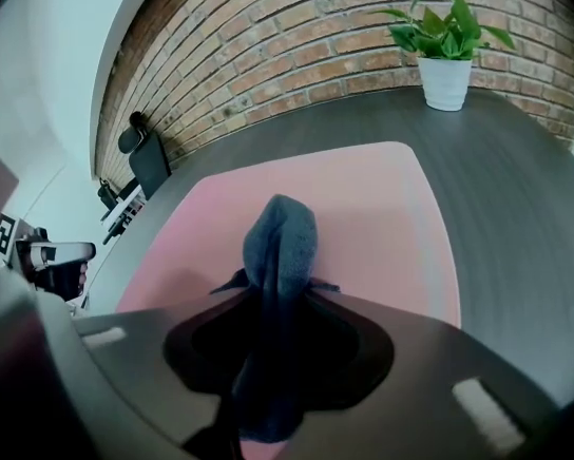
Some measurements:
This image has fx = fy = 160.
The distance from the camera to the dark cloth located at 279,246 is 4 inches.
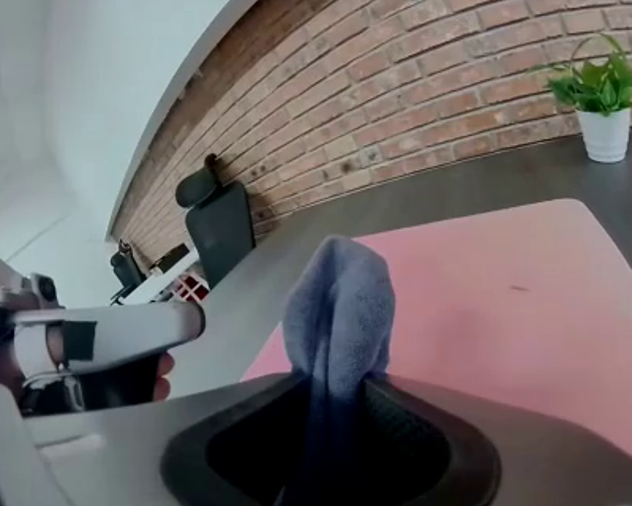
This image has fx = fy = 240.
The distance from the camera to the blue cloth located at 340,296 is 4 inches.
